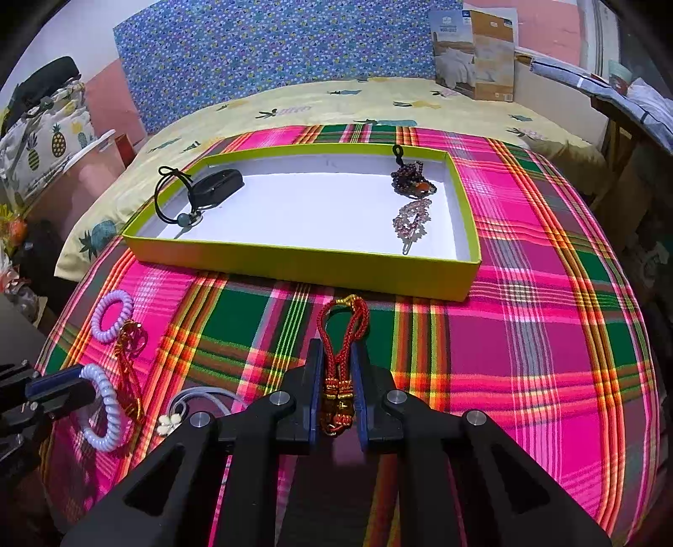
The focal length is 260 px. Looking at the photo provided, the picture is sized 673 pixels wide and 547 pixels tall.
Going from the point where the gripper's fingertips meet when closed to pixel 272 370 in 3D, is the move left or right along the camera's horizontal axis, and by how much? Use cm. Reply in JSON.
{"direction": "left", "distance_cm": 3.4}

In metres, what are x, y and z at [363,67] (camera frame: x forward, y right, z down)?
(1.041, 0.156, -1.169)

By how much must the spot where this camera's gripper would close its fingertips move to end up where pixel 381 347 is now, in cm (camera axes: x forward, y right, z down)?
(0.0, 2.3, -0.3)

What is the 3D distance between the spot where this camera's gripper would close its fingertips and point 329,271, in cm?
4.5

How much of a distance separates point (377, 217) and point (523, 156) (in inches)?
11.20

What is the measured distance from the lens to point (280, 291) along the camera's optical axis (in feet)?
0.52

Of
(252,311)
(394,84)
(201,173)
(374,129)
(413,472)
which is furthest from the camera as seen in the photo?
(394,84)

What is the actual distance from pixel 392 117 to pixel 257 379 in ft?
2.43

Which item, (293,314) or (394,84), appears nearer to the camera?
(293,314)

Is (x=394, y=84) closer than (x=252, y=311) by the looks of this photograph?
No

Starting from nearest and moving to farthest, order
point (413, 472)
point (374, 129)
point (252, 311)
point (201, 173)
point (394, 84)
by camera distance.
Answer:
point (413, 472) → point (252, 311) → point (201, 173) → point (374, 129) → point (394, 84)

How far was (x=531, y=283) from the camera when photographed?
0.465 feet

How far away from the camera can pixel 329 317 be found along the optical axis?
144mm

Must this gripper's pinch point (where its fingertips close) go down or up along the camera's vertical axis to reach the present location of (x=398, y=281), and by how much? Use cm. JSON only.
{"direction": "up", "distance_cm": 3.7}

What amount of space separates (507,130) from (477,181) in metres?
0.64

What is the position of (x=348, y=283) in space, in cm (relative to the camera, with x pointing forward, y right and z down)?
(14.7, 0.8, 0.0)

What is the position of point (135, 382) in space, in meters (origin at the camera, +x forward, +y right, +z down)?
(0.122, -0.130, 0.065)

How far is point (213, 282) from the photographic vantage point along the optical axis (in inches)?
6.65

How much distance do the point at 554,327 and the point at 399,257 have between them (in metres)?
0.12

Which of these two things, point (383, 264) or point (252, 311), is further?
point (252, 311)

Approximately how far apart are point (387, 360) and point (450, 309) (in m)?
0.05

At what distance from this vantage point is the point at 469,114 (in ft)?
2.19

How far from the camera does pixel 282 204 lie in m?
0.22

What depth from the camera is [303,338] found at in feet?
0.45

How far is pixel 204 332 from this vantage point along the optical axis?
14.5cm

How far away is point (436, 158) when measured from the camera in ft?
0.69

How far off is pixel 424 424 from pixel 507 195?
0.798 ft
